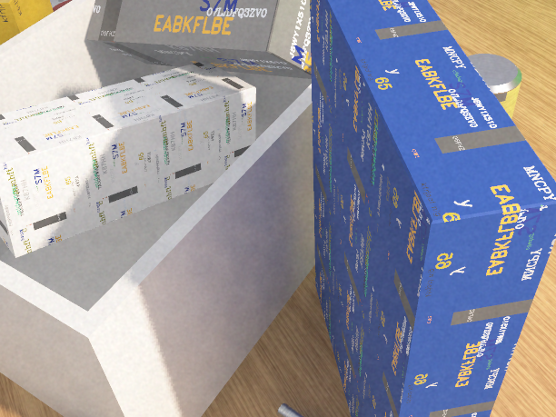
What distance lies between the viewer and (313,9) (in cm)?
35.1

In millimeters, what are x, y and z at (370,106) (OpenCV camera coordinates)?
(37, -41, 264)

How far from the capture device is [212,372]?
0.45m

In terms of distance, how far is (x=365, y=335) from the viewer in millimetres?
354

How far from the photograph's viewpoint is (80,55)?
0.58 meters

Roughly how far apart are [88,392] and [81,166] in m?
0.15

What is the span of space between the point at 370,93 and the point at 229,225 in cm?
16.2

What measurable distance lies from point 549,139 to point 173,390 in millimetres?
454

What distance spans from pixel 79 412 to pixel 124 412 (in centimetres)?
7.8

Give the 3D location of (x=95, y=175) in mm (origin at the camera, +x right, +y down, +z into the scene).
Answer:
(-126, -23, 444)

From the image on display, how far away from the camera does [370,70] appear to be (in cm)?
27.2

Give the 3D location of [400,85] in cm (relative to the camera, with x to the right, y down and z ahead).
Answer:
(4.9, -4.9, 26.3)

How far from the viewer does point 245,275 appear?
44.4 centimetres

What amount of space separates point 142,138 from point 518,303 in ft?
0.95

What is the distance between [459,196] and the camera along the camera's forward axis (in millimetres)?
218

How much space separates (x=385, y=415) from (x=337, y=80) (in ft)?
0.56

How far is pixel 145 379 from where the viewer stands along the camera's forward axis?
0.38m

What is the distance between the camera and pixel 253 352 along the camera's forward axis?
0.50 meters
